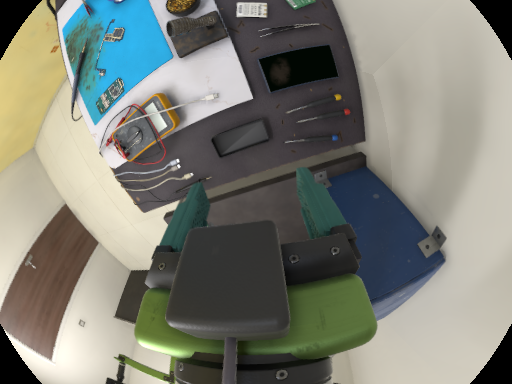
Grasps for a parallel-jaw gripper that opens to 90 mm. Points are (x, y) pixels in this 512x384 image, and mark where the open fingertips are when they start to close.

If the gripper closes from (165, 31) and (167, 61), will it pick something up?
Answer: No

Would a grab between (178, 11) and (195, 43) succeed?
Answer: Yes

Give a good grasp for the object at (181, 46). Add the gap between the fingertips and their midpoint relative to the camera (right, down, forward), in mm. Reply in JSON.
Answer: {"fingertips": [[171, 49], [184, 11]], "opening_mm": 68, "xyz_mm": [-117, -242, 158]}

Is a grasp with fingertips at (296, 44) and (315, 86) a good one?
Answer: Yes

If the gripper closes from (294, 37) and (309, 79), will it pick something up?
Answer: No

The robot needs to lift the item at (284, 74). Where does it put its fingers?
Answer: [[292, 45], [307, 88]]

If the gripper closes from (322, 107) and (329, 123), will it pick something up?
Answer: Yes

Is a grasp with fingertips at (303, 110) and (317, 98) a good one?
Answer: No

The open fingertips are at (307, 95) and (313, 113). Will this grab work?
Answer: Yes

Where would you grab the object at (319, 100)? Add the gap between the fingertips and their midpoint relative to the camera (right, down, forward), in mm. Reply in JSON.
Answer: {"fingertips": [[311, 95], [315, 111]], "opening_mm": 34, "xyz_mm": [112, -172, 294]}

